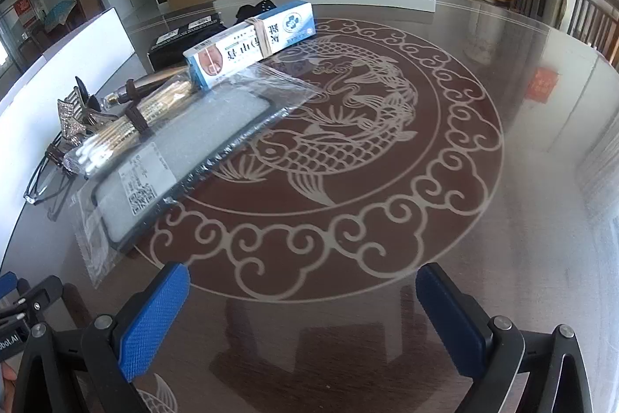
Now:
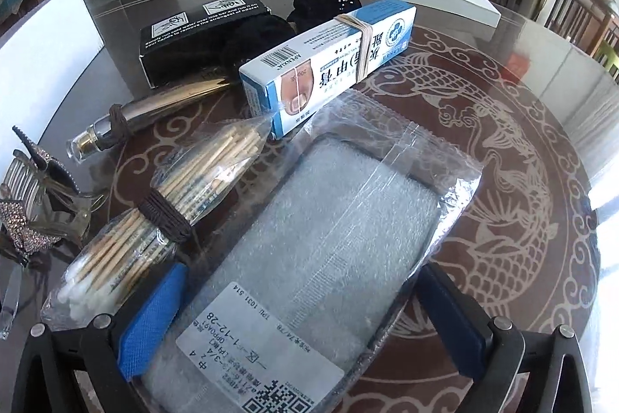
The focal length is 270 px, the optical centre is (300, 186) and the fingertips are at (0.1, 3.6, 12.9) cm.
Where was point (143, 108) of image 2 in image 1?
[146, 82]
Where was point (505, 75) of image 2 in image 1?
[413, 41]
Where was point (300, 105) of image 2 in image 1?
[215, 70]
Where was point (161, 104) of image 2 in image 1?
[157, 79]
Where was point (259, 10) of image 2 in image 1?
[216, 23]
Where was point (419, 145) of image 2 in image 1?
[275, 82]
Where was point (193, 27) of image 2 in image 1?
[178, 37]
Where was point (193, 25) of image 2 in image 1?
[179, 35]
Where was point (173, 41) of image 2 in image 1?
[166, 45]
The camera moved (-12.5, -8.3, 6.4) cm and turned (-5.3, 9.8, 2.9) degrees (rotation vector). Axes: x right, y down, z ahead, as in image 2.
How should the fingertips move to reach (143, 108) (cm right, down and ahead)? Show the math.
Same point in image 1: (146, 82)
Lens distortion: too large to triangulate
Estimated depth ≈ 14.7 cm
Right of the camera ≈ -10.1 cm
Down from the camera ≈ -5.0 cm
Offset = (right, down, depth) - fingertips = (-10.1, -5.0, 14.7) - (0.1, 3.6, 12.9) = (-10.2, -8.6, 1.8) cm
Between the fingers? no
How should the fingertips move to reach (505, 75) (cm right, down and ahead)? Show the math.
Same point in image 1: (413, 41)
Lens distortion: too large to triangulate
Estimated depth ≈ 18.8 cm
Right of the camera ≈ 19.7 cm
Down from the camera ≈ -10.7 cm
Offset = (right, down, depth) - fingertips = (19.7, -10.7, 18.8) - (0.1, 3.6, 12.9) = (19.6, -14.3, 5.9) cm
Between the fingers? no
